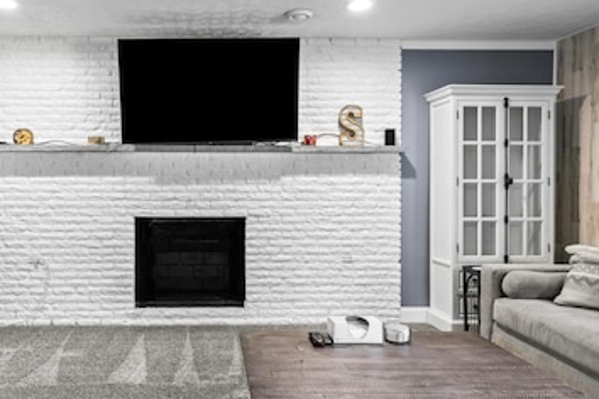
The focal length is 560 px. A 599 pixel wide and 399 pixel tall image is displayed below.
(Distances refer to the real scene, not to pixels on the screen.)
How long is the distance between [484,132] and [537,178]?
1.88ft

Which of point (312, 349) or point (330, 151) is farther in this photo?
point (330, 151)

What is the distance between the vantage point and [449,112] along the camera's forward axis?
15.4 ft

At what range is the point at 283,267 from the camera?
484cm

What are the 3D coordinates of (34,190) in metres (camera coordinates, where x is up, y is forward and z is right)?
(0.08, 4.49, -2.24)

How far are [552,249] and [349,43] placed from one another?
7.76 ft

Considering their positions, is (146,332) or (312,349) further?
(146,332)

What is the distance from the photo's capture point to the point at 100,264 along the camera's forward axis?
4.60m

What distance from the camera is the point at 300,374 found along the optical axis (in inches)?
84.7

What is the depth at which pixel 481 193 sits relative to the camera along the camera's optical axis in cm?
478

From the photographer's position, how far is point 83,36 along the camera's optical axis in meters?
4.44

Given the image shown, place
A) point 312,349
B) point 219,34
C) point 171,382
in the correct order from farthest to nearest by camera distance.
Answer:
point 219,34
point 171,382
point 312,349

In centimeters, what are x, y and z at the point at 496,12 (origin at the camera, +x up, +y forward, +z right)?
(134, 417, 139)

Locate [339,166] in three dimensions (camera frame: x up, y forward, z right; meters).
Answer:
(0.29, 4.89, 0.32)

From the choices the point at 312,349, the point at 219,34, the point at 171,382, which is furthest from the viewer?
the point at 219,34

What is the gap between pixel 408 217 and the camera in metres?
5.06

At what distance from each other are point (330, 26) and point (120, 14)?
160 centimetres

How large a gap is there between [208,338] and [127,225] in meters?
1.20

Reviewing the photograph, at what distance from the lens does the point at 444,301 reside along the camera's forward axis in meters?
4.84

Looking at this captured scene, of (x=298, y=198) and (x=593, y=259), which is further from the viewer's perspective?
(x=298, y=198)

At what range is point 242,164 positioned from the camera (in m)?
4.78

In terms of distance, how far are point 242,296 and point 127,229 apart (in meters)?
1.14

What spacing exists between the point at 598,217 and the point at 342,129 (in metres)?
2.06
